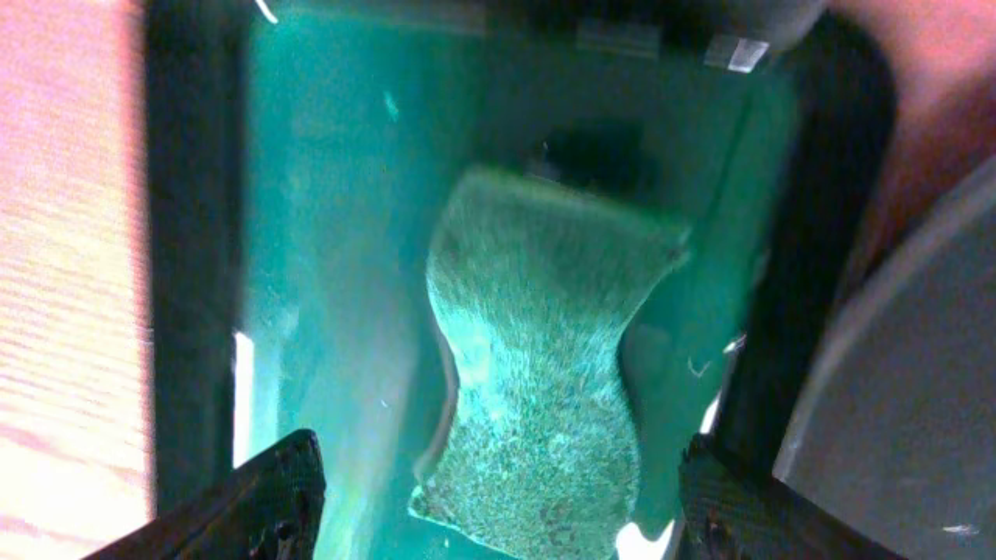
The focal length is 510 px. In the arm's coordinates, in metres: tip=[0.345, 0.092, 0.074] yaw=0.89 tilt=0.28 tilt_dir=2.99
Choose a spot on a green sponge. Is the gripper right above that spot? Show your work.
Green sponge: at (551, 259)
Going straight down, the gripper lands at: (525, 361)
Error right in the picture ~ 0.007 m
Error up in the picture ~ 0.030 m
Picture right, in the arm's axes = (cos(yaw), sin(yaw)) = (cos(0.89), sin(0.89)) = (0.629, 0.777)
Picture up, in the arm's axes = (-sin(yaw), cos(yaw)) = (-0.777, 0.629)
Move = error right * picture right + error up * picture up = 0.007 * (0.629, 0.777) + 0.030 * (-0.777, 0.629) = (-0.019, 0.024) m
Target = tip + move = (0.345, 0.092) + (-0.019, 0.024) = (0.326, 0.116) m
Length of the move = sqrt((-0.019)**2 + 0.024**2) = 0.031 m
Lined up (within 0.02 m)? 0.031 >= 0.02, so no
